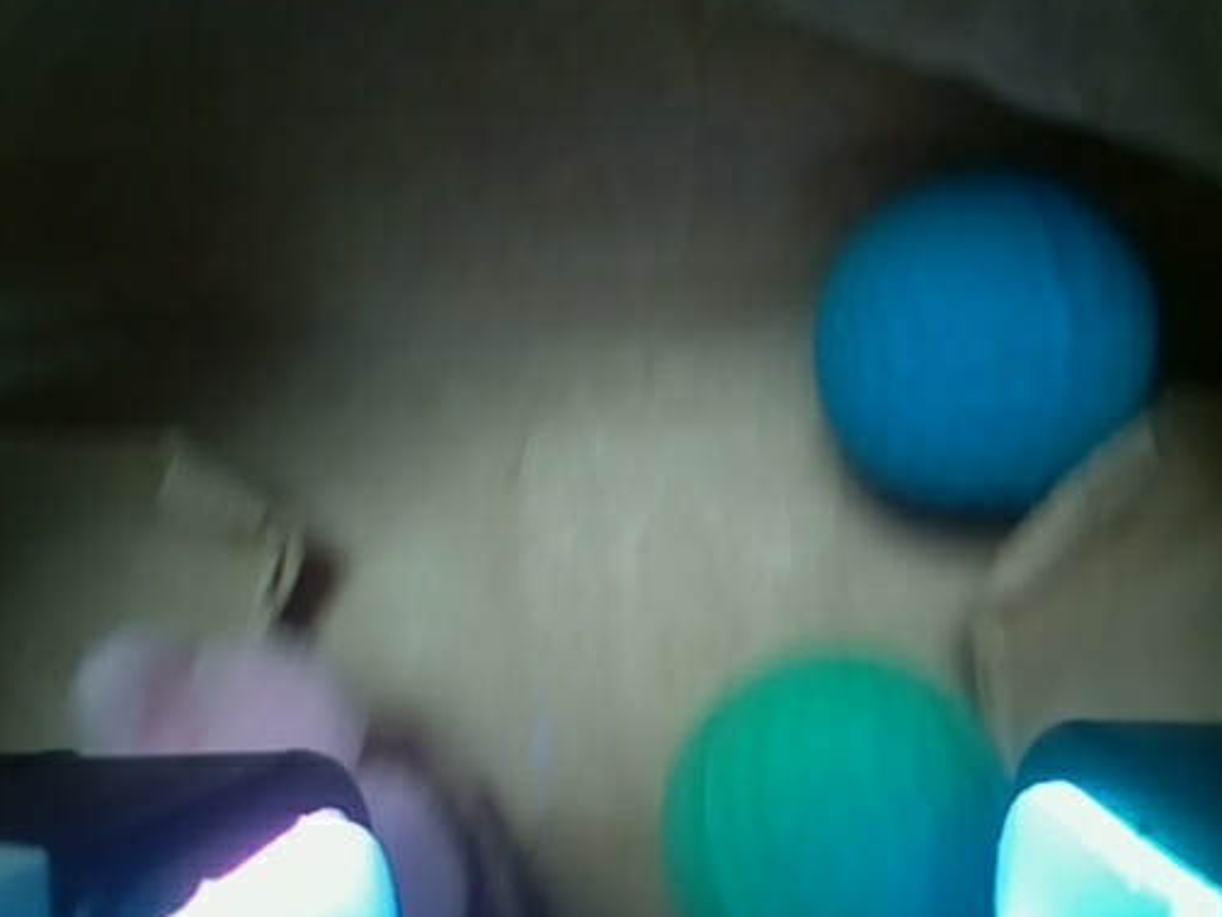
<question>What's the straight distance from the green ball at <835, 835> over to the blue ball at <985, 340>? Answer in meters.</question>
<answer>Roughly 0.057 m.</answer>
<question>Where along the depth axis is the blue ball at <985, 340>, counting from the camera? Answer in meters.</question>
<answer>I'd say 0.091 m.</answer>
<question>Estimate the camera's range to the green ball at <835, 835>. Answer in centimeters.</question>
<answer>7.6 cm, roughly.</answer>
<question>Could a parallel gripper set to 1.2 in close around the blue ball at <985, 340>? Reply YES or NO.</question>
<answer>NO</answer>
